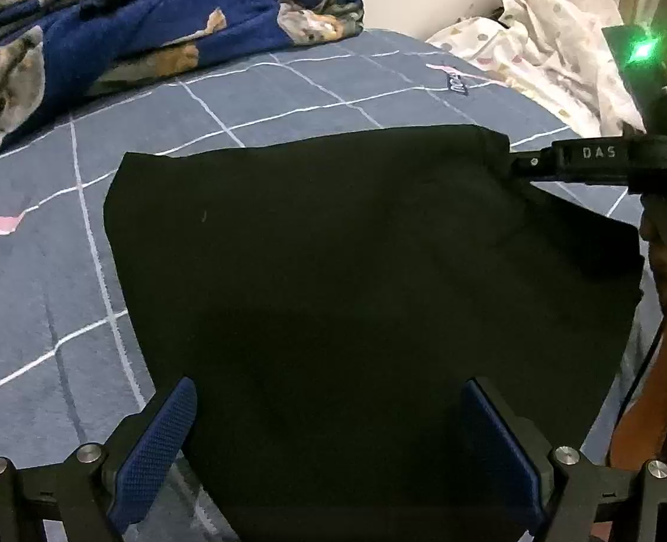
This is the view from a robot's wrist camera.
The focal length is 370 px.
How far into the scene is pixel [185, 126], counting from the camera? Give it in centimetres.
26.7 centimetres
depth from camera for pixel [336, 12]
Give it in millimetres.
473 millimetres
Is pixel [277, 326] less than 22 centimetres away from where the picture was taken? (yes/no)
Yes
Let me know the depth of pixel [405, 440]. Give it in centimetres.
12.5 centimetres
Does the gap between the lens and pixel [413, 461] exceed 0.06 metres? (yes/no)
Yes
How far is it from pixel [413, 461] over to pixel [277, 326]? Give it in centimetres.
7.8 centimetres
